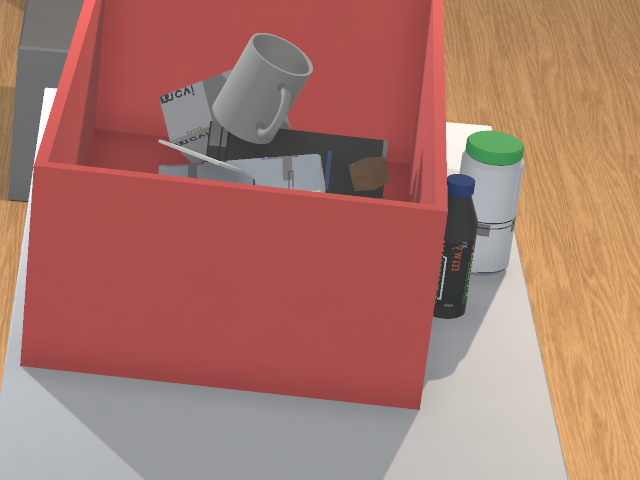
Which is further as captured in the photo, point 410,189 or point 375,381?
point 410,189

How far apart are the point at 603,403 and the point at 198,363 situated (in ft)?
6.42

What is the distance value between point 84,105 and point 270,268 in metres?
0.47

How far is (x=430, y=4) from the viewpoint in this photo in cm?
319.3

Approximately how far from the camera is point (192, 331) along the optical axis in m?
2.72

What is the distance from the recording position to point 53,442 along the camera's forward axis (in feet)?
8.60

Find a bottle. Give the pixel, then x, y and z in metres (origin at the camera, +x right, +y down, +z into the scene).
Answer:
(457, 248), at (0.144, 0.009, 2.902)

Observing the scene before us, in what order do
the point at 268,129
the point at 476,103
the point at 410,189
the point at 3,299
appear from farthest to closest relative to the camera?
the point at 476,103
the point at 3,299
the point at 410,189
the point at 268,129

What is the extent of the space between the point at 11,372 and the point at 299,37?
2.192ft

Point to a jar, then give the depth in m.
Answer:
(493,195), 2.991 m

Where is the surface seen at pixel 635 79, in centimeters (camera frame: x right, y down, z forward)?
(67.5, -34.3, 591.1)

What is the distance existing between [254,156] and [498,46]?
9.761 ft

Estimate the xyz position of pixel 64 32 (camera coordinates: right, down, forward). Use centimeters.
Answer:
(-46.2, -37.5, 499.4)

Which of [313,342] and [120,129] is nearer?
[313,342]

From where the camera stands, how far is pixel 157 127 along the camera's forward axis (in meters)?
3.27

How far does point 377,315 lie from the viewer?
270.9 cm

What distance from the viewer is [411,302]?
8.864 ft

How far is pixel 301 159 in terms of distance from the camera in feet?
9.62

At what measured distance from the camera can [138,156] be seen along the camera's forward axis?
3218mm
